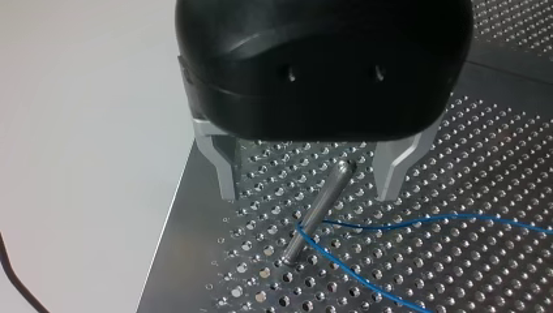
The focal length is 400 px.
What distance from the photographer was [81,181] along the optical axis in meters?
0.351

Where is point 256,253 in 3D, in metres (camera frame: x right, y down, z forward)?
(-0.022, 0.074, 0.345)

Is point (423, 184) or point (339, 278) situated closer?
point (339, 278)

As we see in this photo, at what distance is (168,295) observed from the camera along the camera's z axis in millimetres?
315

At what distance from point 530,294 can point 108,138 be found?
42.8cm

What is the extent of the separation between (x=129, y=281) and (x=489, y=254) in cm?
33.5

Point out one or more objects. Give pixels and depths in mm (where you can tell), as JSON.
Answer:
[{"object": "blue cable", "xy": [418, 221]}, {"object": "upright steel post", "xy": [311, 219], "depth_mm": 273}]

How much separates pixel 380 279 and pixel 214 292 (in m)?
0.147

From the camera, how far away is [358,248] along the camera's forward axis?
14.59 inches

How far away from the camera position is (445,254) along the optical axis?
382mm

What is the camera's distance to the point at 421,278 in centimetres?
36.5

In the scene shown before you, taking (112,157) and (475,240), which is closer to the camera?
(112,157)

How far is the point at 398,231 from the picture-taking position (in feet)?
1.262

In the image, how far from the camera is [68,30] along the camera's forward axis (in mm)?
440

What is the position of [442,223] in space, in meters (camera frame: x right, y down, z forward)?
(0.163, 0.055, 0.399)

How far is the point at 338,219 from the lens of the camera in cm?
37.9

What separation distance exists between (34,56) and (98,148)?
13.5cm

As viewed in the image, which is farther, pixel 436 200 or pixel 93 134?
pixel 436 200
